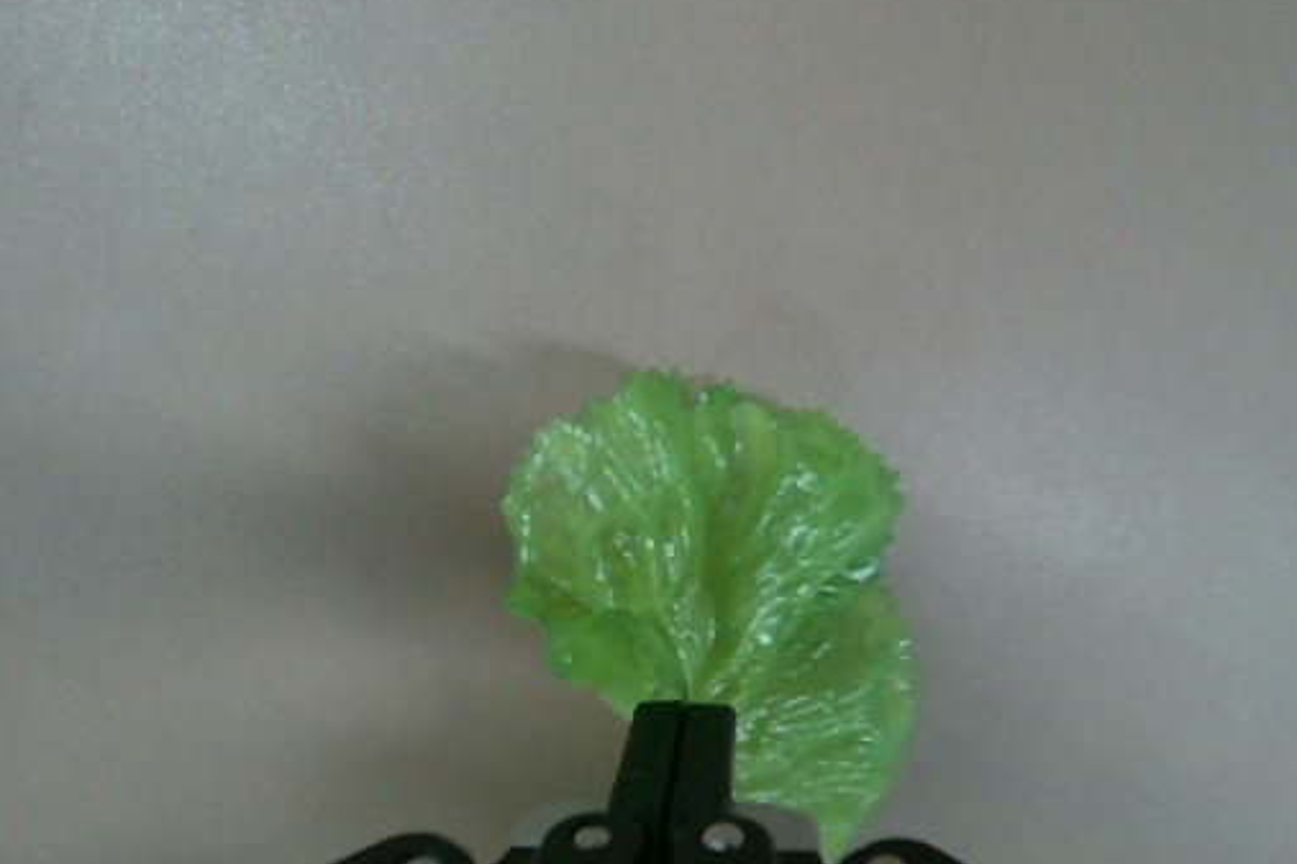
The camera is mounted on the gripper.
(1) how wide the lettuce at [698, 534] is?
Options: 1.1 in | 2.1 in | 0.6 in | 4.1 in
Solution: 2.1 in
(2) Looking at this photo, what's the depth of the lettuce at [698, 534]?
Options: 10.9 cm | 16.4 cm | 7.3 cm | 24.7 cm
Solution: 16.4 cm
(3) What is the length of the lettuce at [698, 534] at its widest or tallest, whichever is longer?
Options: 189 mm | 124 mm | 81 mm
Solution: 81 mm
